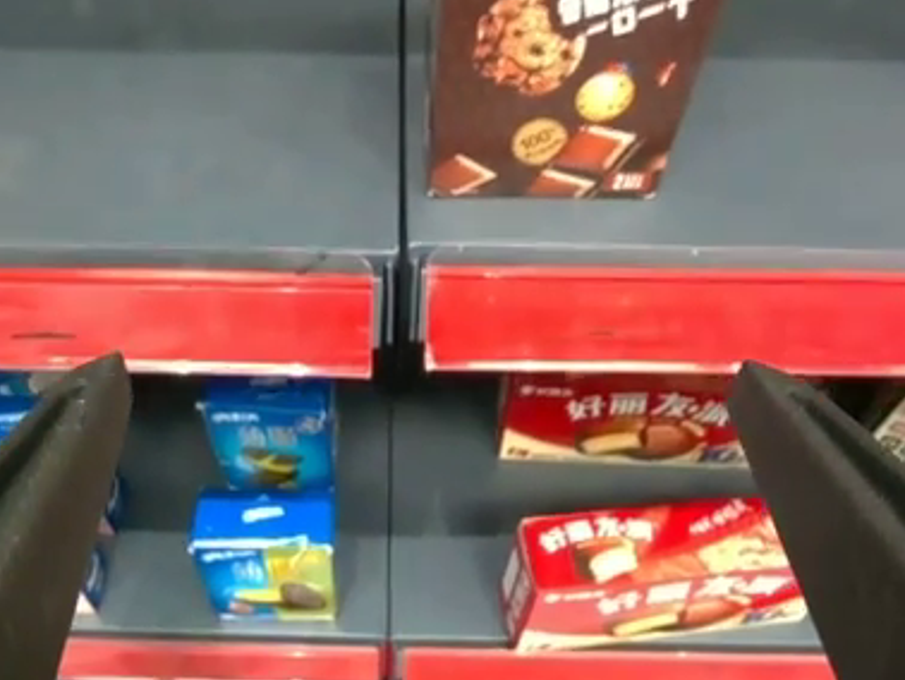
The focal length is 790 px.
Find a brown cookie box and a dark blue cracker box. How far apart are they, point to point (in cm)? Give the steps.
Brown cookie box: pixel (571, 51), depth ≈ 24.6 cm
Dark blue cracker box: pixel (264, 535), depth ≈ 51.1 cm
Difference across the image ≈ 23.9 cm
Depth difference = 51.1 − 24.6 = 26.5 cm
Distance = √(difference across the image² + depth difference²) = √(23.9² + 26.5²) = 35.7 cm
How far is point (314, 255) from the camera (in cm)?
27.9
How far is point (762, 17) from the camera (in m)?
0.372
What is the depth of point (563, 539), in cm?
53.0
